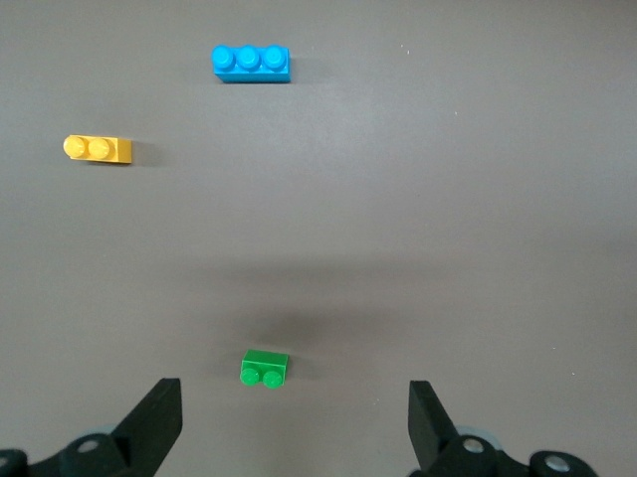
A straight line from the green two-stud brick near (265,369) to the yellow block near (98,148) would be 36.4 cm long.
The distance between the camera and the blue three-stud brick near (251,64) comes out to 46.7 cm.
The green two-stud brick near (265,369) is roughly 6.4 cm across.
Seen from the camera, the green two-stud brick near (265,369) lies at a depth of 53.8 cm.
